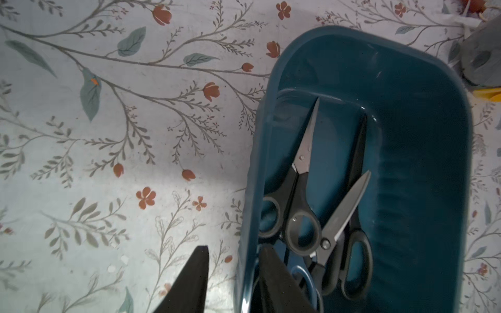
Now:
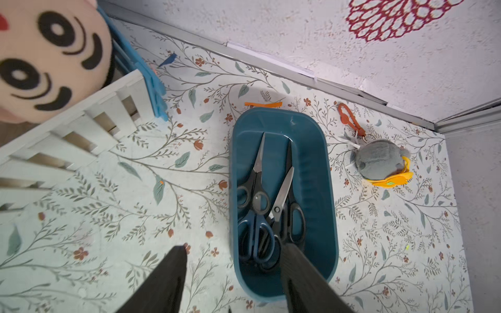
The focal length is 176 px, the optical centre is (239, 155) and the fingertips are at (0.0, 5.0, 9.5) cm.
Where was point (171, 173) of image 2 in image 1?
[112, 66]
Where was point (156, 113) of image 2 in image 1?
out of view
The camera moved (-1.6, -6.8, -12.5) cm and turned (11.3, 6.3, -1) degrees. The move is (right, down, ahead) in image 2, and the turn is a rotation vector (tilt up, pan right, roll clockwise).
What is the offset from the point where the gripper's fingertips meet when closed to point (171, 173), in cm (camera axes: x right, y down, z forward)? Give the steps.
Match in image 1: (112, 66)
Lens distortion: small
Corrected for the turn = (112, 66) rotated by (-11.3, -6.3, 1) degrees = (93, 98)
Shift in x = 93 − 171 = -78 px
Pixels from centre = 93 − 239 = -146 px
Depth = (focal length × move right − pixels from centre × move ahead) / shift = (176 × (-1.6) − (-146) × (-12.5)) / (-78) = (-281.6 − 1825) / (-78) = -2106.6 / (-78) = 27.0 cm
Right of the camera = (x − centre x) × depth / focal length = (171 − 239) × 27.0 / 176 = -10.4 cm
Down from the camera = (y − centre y) × depth / focal length = (173 − 155) × 27.0 / 176 = 2.8 cm
Offset = (right, down, depth) − fingertips = (-10.4, 2.8, 27.0) − (0.0, 5.0, 9.5) = (-10.4, -2.2, 17.5) cm
Between the fingers? no
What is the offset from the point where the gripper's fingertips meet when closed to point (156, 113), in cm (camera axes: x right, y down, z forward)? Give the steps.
Match in image 1: out of view, so can't triangulate
Depth ≈ 26.5 cm
Right of the camera ≈ -12.4 cm
Down from the camera ≈ -5.9 cm
Offset = (right, down, depth) − fingertips = (-12.4, -5.9, 26.5) − (0.0, 5.0, 9.5) = (-12.4, -10.9, 17.0) cm
Between the fingers? no
